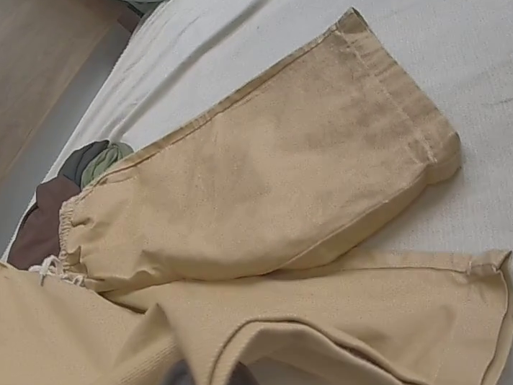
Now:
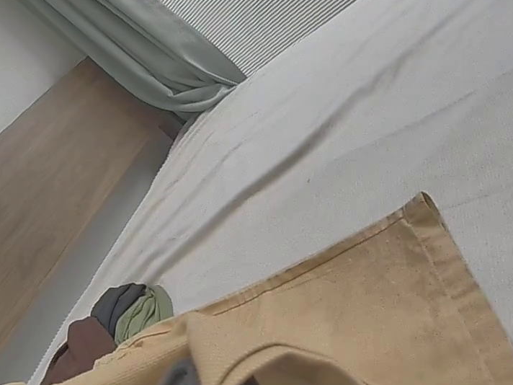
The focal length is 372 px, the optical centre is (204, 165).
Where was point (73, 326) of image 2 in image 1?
[41, 188]
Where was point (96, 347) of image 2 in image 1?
[63, 195]
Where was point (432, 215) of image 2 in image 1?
[360, 23]
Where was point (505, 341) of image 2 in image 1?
[419, 94]
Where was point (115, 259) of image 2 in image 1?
[78, 136]
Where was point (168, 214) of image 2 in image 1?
[129, 88]
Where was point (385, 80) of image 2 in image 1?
out of view
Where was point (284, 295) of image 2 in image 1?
[234, 112]
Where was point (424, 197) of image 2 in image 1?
[353, 11]
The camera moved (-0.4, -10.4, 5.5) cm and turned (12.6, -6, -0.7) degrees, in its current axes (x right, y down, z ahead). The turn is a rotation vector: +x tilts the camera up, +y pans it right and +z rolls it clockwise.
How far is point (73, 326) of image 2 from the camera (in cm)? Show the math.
In image 1: (41, 188)
Lens distortion: too large to triangulate
Depth by eye ≈ 62.1 cm
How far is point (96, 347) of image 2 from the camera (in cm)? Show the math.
In image 1: (63, 195)
Lens distortion: too large to triangulate
Depth by eye ≈ 53.7 cm
